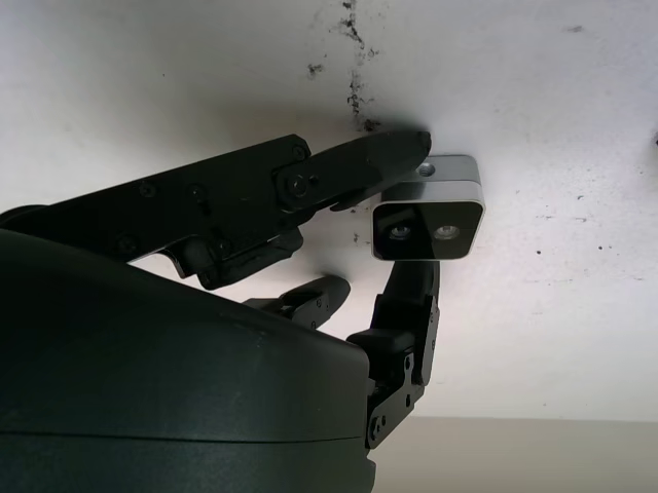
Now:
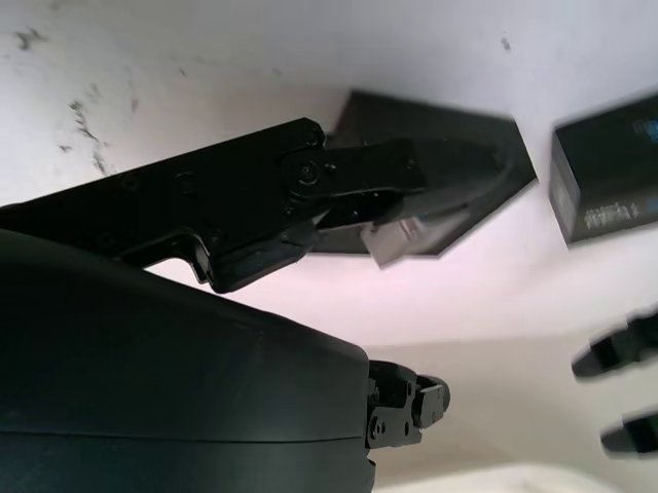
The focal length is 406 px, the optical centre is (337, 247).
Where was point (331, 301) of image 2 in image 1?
[582, 348]
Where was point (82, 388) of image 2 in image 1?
on the gripper
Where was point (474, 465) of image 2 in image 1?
out of view
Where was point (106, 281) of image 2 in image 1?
on the gripper
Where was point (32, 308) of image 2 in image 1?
on the gripper
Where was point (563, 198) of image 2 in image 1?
out of view
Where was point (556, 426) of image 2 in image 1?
out of view
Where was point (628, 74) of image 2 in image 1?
out of view
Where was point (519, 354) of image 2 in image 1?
out of view
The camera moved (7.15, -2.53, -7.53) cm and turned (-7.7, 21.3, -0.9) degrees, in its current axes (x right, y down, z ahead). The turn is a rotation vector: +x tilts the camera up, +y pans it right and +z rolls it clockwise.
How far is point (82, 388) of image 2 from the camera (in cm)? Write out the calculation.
Match in image 1: it moves with the camera, so can't triangulate
Depth by eye: about 5.1 cm
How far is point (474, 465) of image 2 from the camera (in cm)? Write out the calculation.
Match in image 1: out of view, so can't triangulate
Depth by eye: about 95.9 cm
